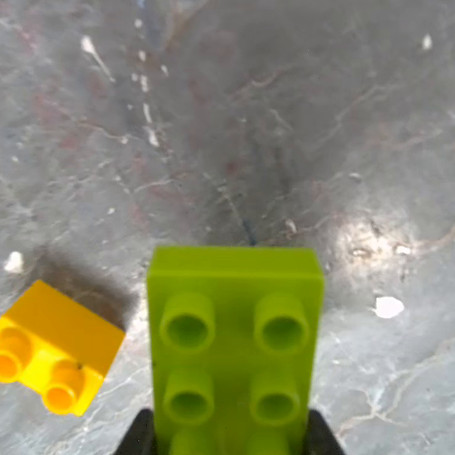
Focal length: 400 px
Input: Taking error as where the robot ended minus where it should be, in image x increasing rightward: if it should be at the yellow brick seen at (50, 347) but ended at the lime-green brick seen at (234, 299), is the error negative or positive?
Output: positive
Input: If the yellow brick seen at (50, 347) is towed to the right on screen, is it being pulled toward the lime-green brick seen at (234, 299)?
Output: yes
